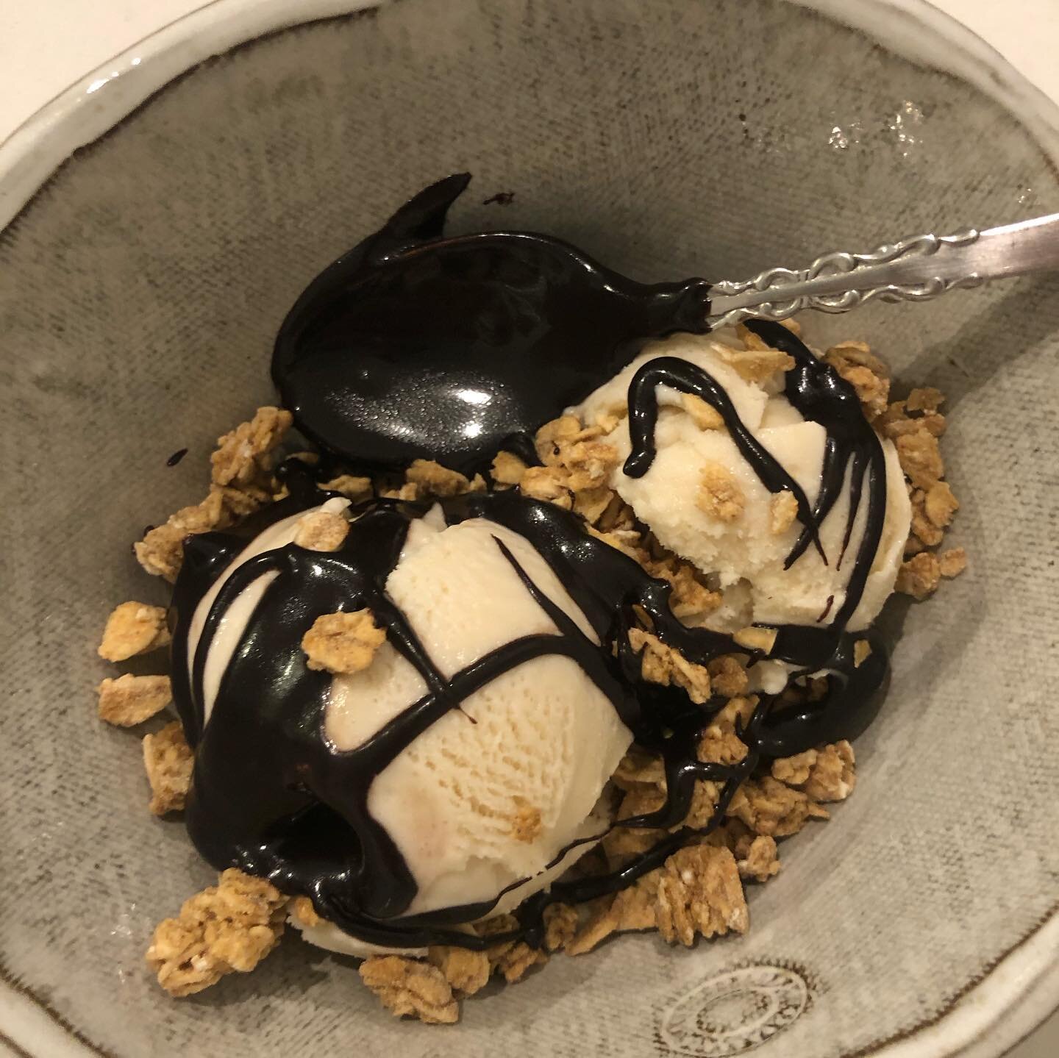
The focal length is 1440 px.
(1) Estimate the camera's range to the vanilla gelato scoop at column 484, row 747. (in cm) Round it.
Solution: 19 centimeters
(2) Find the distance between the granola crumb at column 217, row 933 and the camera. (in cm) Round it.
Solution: 19 centimeters
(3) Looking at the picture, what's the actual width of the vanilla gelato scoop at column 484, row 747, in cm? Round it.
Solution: 6 centimeters
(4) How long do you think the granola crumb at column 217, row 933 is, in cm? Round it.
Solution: 2 centimeters
